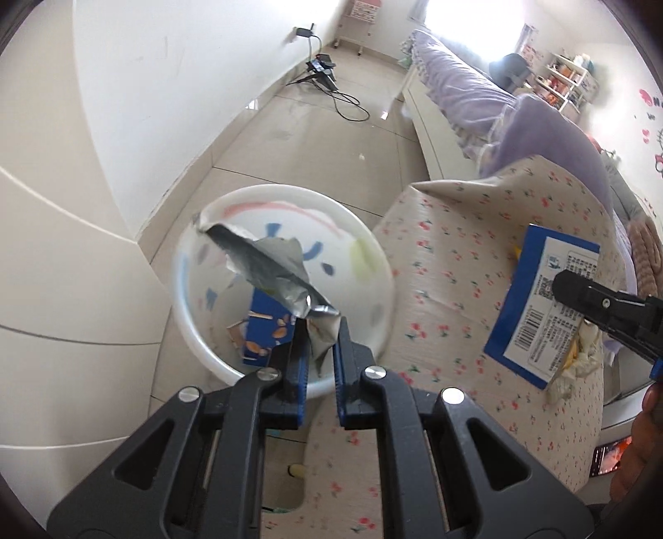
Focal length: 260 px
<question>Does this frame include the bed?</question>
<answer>yes</answer>
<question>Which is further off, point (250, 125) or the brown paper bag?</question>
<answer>I don't see any brown paper bag in this image.</answer>
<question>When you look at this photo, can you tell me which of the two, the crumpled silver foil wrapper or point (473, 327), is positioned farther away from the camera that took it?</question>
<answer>Point (473, 327), by depth.</answer>
